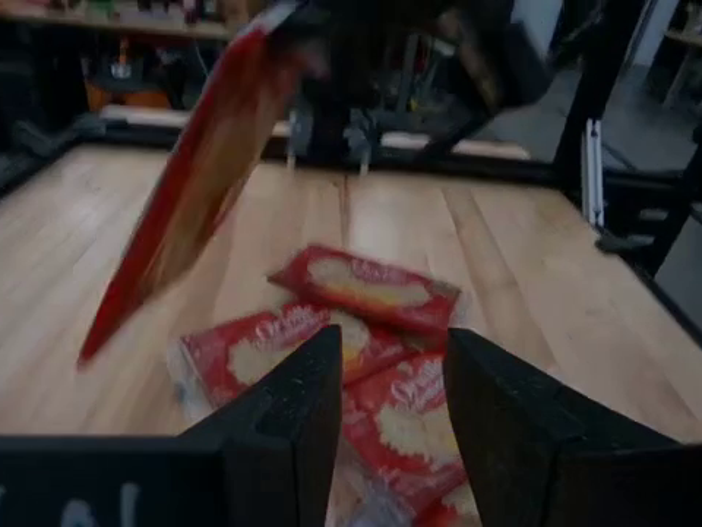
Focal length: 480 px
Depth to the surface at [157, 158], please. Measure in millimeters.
688 mm
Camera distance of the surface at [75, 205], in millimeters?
549 mm
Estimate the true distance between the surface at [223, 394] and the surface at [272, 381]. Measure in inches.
10.7 in
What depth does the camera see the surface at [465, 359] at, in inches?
3.5 in
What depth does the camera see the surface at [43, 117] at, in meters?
2.686 m
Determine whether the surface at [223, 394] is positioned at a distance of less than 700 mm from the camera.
yes
